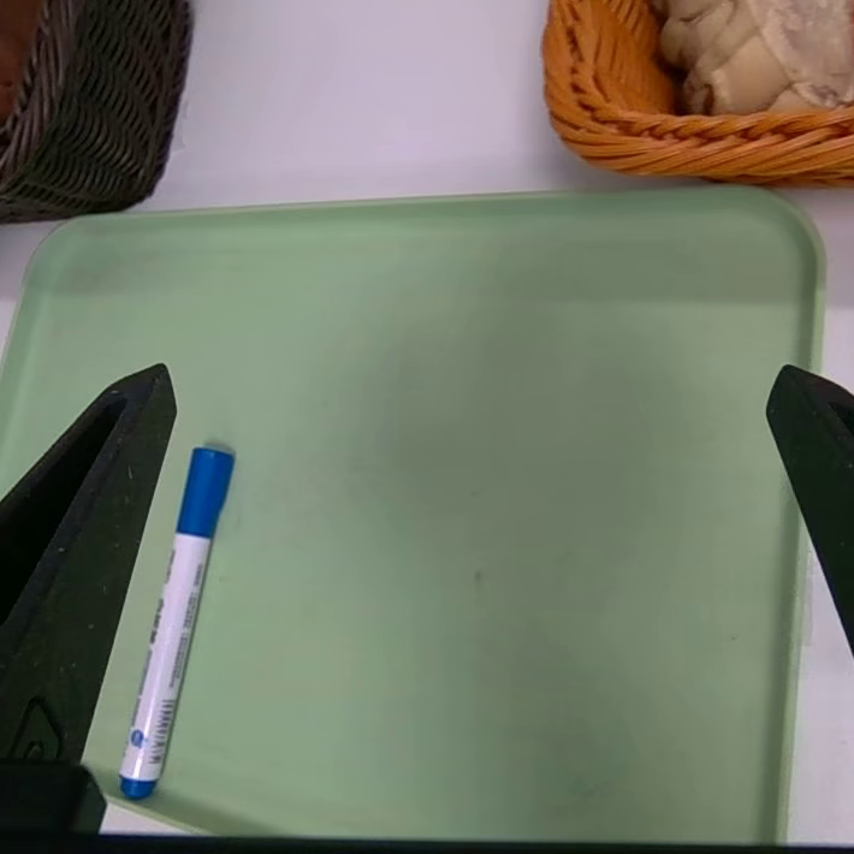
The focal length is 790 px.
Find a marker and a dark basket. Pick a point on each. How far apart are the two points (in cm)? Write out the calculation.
Marker: pixel (209, 470), depth: about 34.1 cm
Dark basket: pixel (71, 160), depth: about 35.5 cm
Difference in the image plane: about 15.6 cm
Depth difference = 35.5 - 34.1 = 1.4 cm
Straight-line distance = sqrt(difference in the image plane^2 + depth difference^2) = sqrt(15.6^2 + 1.4^2) = 15.7 cm
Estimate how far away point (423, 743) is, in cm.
28.7
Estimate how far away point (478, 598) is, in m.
0.296
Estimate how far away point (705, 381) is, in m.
0.289
